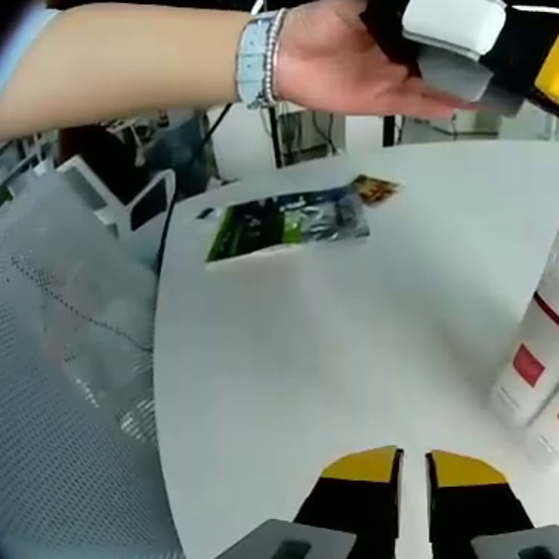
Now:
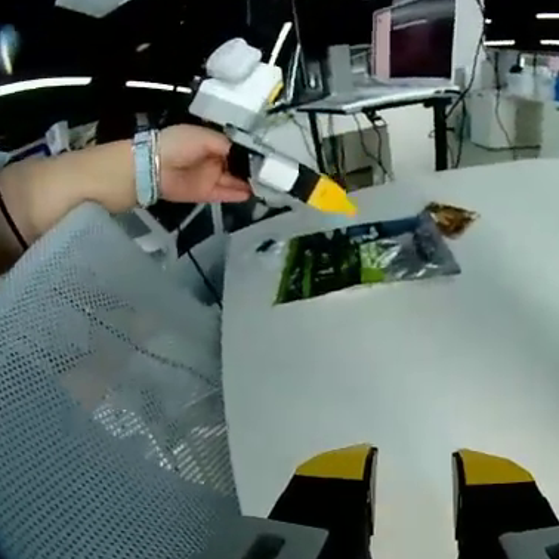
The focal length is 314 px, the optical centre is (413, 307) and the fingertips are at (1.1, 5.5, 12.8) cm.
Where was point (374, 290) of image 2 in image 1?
[292, 249]
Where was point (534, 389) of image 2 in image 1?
[419, 338]
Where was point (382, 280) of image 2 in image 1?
[299, 241]
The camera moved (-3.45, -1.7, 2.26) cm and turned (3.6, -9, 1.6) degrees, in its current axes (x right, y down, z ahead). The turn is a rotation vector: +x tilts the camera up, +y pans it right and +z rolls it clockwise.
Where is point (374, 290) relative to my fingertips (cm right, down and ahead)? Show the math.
In image 1: (292, 249)
Lens distortion: too large to triangulate
Depth ≈ 24.9 cm
Right of the camera = (x - centre x) * depth / focal length = (374 - 413) * 24.9 / 314 = -3.1 cm
Down from the camera = (y - centre y) * depth / focal length = (290 - 307) * 24.9 / 314 = -1.3 cm
Offset = (right, down, depth) - fingertips = (-3.1, -1.3, 24.9) - (1.1, 5.5, 12.8) = (-4.2, -6.8, 12.1) cm
Between the fingers? no
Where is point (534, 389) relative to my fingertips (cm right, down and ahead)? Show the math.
In image 1: (419, 338)
Lens distortion: too large to triangulate
Depth ≈ 16.9 cm
Right of the camera ≈ 7.1 cm
Down from the camera ≈ 4.8 cm
Offset = (right, down, depth) - fingertips = (7.1, 4.8, 16.9) - (1.1, 5.5, 12.8) = (6.0, -0.7, 4.1) cm
Between the fingers? no
